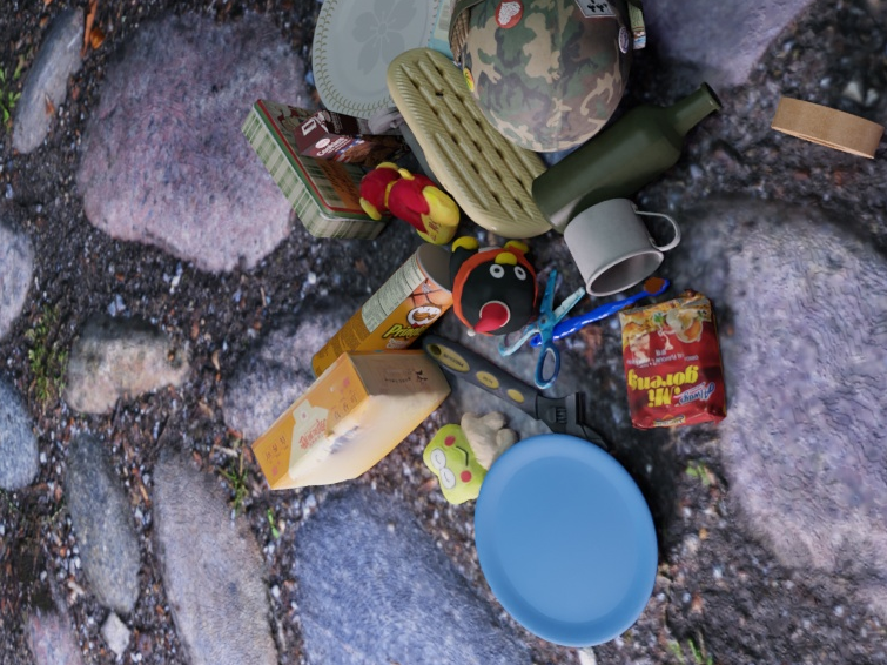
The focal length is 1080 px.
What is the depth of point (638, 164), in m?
1.056
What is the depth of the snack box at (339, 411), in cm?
126.0
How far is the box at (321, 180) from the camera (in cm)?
133.6
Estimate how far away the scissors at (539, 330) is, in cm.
116.7
